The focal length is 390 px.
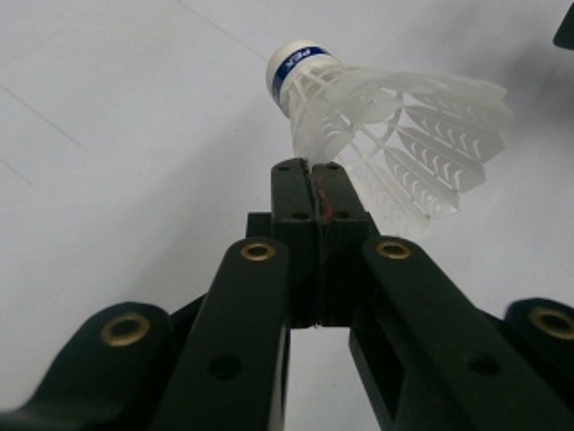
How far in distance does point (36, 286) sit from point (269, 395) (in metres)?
0.166

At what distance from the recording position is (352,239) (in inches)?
3.38

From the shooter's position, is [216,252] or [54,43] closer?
[216,252]

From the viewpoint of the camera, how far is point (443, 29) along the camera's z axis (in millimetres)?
295

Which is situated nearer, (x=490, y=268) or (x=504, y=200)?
(x=490, y=268)

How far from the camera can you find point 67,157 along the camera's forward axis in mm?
199

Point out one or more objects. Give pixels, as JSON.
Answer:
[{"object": "shuttlecock", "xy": [379, 115]}]

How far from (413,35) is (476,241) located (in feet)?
0.531

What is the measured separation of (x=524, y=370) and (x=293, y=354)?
14.1cm

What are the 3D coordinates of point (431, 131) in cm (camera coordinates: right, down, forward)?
(4.8, -2.8, 12.8)

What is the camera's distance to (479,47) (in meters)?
0.294

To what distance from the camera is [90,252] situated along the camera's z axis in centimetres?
18.1

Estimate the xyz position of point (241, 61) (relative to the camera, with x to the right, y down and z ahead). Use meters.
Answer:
(-0.029, -0.098, 0.246)

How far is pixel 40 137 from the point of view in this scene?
0.658 feet

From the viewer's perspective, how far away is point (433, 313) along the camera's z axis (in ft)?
0.201

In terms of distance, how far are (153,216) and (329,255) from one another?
134mm

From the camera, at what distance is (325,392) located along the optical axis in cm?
17.6

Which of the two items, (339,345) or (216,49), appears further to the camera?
(216,49)
